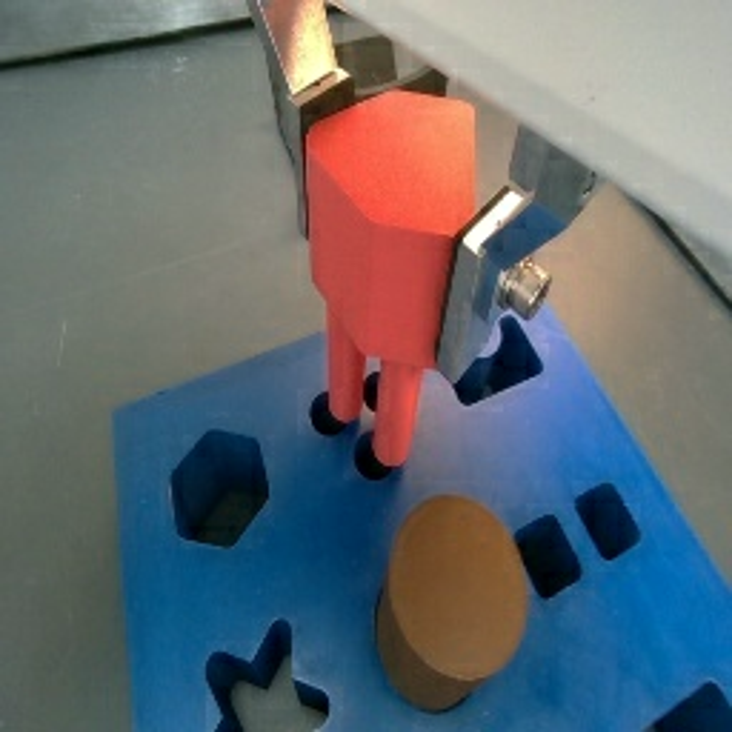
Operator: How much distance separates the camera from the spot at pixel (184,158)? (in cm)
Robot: 37.6 centimeters or so.
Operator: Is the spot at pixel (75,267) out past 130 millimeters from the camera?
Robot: Yes.
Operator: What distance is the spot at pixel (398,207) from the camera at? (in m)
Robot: 0.122 meters.
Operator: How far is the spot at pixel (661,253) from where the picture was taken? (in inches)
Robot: Looks like 13.9 inches.
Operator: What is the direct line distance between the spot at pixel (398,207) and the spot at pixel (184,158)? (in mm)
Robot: About 315 millimeters.
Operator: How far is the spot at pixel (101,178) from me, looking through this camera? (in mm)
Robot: The spot at pixel (101,178) sits about 360 millimeters away.
